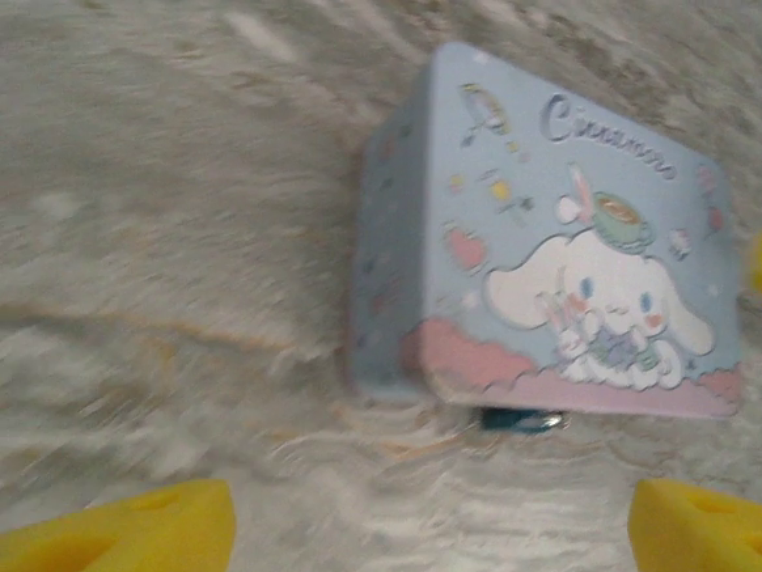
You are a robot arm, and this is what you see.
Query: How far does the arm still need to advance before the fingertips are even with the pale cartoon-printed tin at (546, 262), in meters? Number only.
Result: 0.110
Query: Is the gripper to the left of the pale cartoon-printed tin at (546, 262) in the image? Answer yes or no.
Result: Yes.
